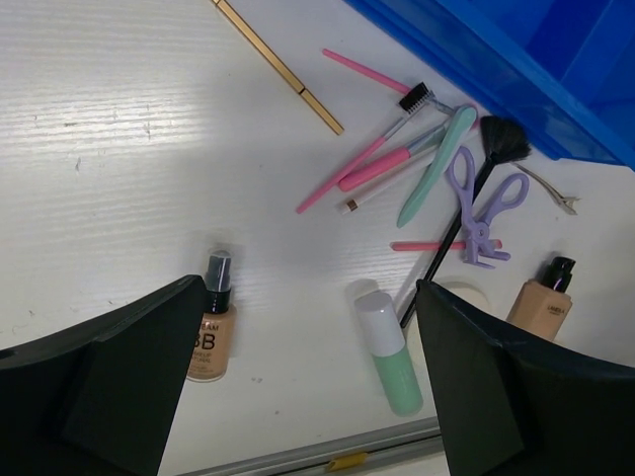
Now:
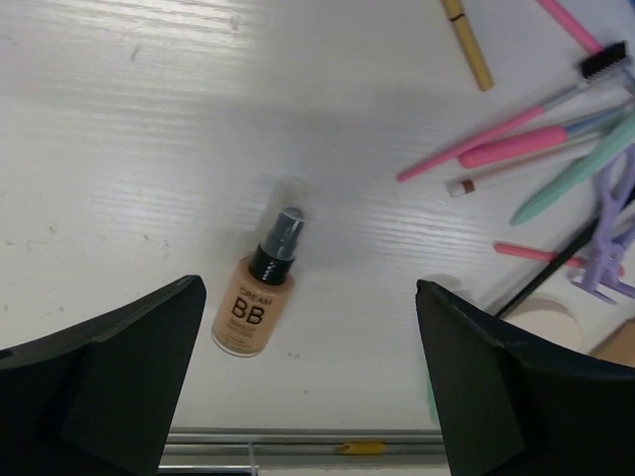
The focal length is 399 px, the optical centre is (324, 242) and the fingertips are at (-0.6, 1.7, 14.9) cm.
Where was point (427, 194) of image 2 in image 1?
[323, 219]
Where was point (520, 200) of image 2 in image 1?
[397, 206]
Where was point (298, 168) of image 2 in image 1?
[218, 221]
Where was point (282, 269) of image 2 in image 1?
[223, 300]
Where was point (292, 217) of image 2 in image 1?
[220, 256]
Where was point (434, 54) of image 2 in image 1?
[295, 118]
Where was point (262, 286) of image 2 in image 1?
[209, 316]
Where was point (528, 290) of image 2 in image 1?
[429, 276]
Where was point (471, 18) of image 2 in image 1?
[311, 90]
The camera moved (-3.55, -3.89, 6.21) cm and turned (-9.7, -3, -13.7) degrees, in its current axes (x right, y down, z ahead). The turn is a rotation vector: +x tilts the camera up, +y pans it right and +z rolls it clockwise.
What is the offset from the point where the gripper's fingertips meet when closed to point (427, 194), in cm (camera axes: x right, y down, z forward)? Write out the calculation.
Match in image 1: (323, 219)
Lens distortion: small
Without the rotation = (323, 219) rotated by (9.7, 3, 13.7) degrees = (358, 153)
Disparity in x = 358 - 427 = -69 px
Pixels from centre = 358 - 324 = 34 px
Depth = (focal length * move right - pixels from centre * move ahead) / disparity = (399 * (-3.55) - 34 * 6.21) / (-69) = (-1416.45 - 211.14) / (-69) = -1627.59 / (-69) = 23.6 cm
Right of the camera = (x - centre x) * depth / focal length = (427 - 324) * 23.6 / 399 = 6.1 cm
Down from the camera = (y - centre y) * depth / focal length = (194 - 242) * 23.6 / 399 = -2.8 cm
Offset = (right, down, depth) - fingertips = (6.1, -2.8, 23.6) - (-0.6, 1.7, 14.9) = (6.7, -4.5, 8.7) cm
Between the fingers? no
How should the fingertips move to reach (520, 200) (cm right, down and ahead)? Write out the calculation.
Match in image 1: (397, 206)
Lens distortion: small
Without the rotation = (397, 206) rotated by (9.7, 3, 13.7) degrees = (436, 158)
Disparity in x = 436 - 520 = -84 px
Pixels from centre = 436 - 324 = 112 px
Depth = (focal length * move right - pixels from centre * move ahead) / disparity = (399 * (-3.55) - 112 * 6.21) / (-84) = (-1416.45 - 695.52) / (-84) = -2111.97 / (-84) = 25.1 cm
Right of the camera = (x - centre x) * depth / focal length = (520 - 324) * 25.1 / 399 = 12.3 cm
Down from the camera = (y - centre y) * depth / focal length = (200 - 242) * 25.1 / 399 = -2.6 cm
Offset = (right, down, depth) - fingertips = (12.3, -2.6, 25.1) - (-0.6, 1.7, 14.9) = (12.9, -4.3, 10.2) cm
Between the fingers? no
